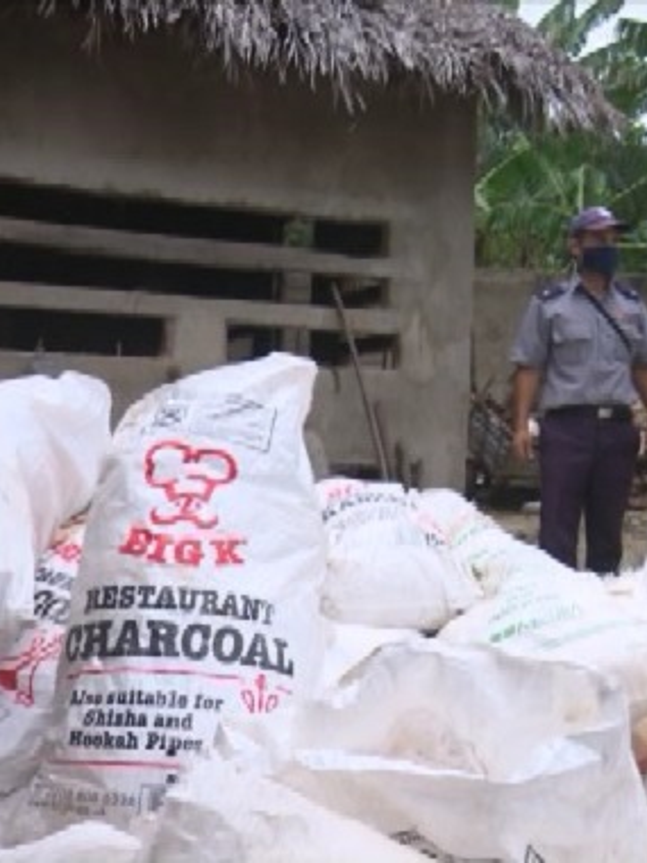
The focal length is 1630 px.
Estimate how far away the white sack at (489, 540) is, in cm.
360.1
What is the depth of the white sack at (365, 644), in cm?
291.2
